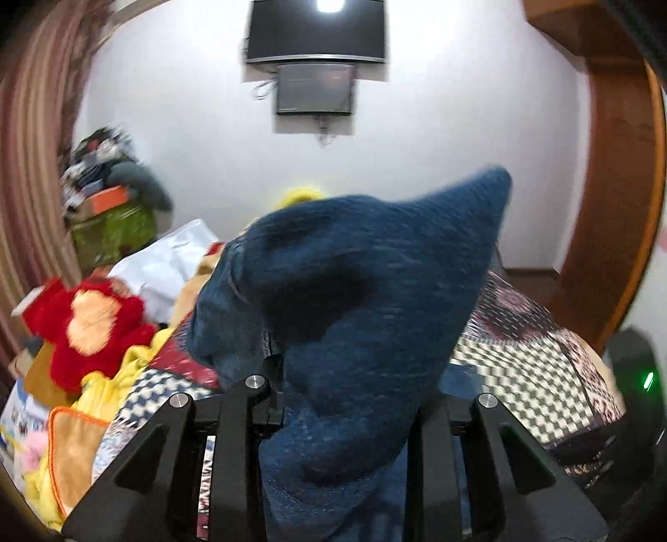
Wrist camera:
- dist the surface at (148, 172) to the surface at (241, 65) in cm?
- 80.3 cm
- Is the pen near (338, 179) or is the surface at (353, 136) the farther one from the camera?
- This image doesn't seem to have a pen in it.
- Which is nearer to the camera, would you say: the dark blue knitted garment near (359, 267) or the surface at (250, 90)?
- The dark blue knitted garment near (359, 267)
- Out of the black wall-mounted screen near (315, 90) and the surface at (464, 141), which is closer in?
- The black wall-mounted screen near (315, 90)
